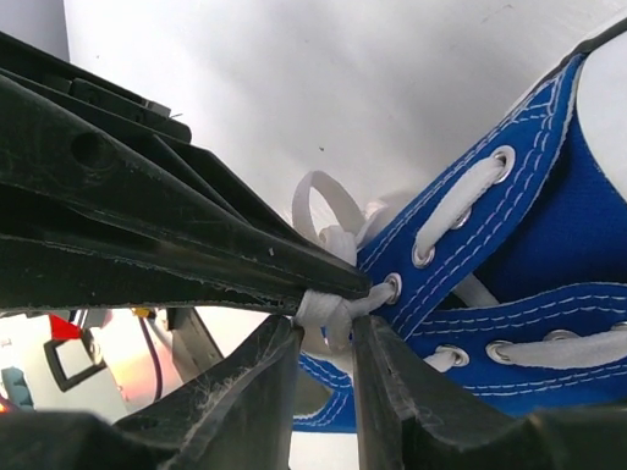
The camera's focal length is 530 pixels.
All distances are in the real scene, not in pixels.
The segment joining pixel [219, 123] and pixel [438, 376] has a length of 292 mm.
Measured from the camera, the closer of pixel [245, 55] and pixel [438, 376] is pixel [438, 376].
The vector from pixel [245, 55] to pixel [130, 154] has a length of 197 mm.
